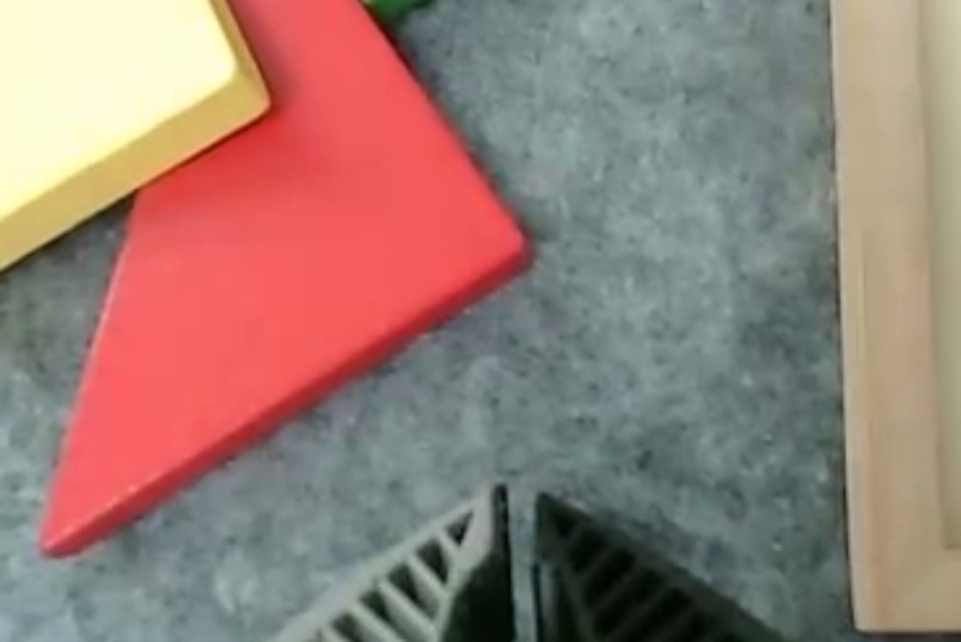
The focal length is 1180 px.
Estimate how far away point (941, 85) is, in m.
0.16
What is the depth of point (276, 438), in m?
0.15
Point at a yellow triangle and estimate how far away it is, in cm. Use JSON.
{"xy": [74, 56], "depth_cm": 14.0}
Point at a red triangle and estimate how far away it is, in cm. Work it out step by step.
Position in the image: (331, 231)
Opposite edges: (141, 199), (475, 298)
Apparent span = √((475 − 141)² + (298 − 199)²) = 348 px
True span ≈ 4.3 cm
Distance from the camera = focal length × true span / apparent span = 1180 × 4.3 / 348 = 14.6 cm
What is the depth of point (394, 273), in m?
0.15
